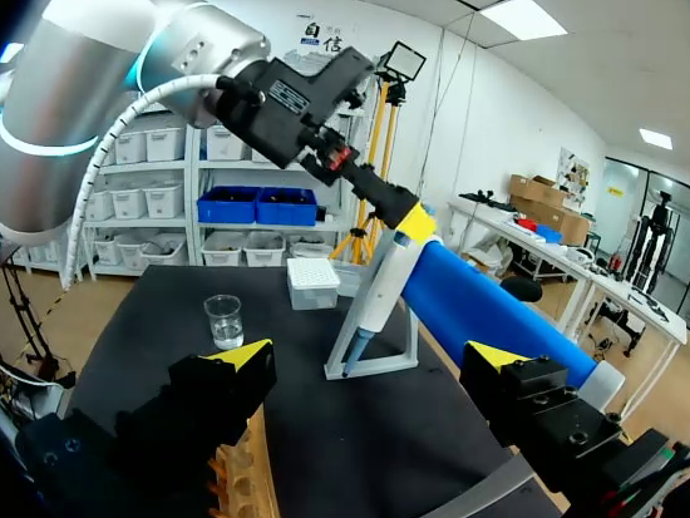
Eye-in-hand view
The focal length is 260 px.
In the depth comparison of pixel (x=271, y=433) and pixel (x=489, y=64), the closer one is pixel (x=271, y=433).
The estimated depth of pixel (x=178, y=225) from the camera is one hundred sixty-four centimetres.
In terms of distance to the camera, between pixel (x=506, y=158) and pixel (x=260, y=251) the larger belongs to pixel (x=506, y=158).
Between pixel (x=395, y=146) and pixel (x=178, y=225), the distance is one hundred ninety-seven centimetres.
Pixel (x=374, y=434) appears at a camera distance of thirty-one centimetres.
